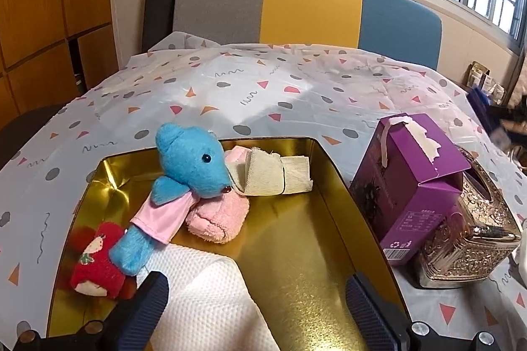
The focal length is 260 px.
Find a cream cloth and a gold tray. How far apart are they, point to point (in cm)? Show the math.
Cream cloth: at (266, 173), depth: about 26.1 cm
Gold tray: at (296, 249), depth: about 26.0 cm
Offset across the image: about 8.4 cm
Depth offset = 26.1 - 26.0 = 0.1 cm
Straight-line distance = sqrt(offset across the image^2 + depth offset^2) = sqrt(8.4^2 + 0.1^2) = 8.4 cm
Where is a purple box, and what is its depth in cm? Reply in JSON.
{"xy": [403, 200], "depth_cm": 18.8}
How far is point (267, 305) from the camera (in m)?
0.216
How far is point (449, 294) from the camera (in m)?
0.225
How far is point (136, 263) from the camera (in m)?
0.207
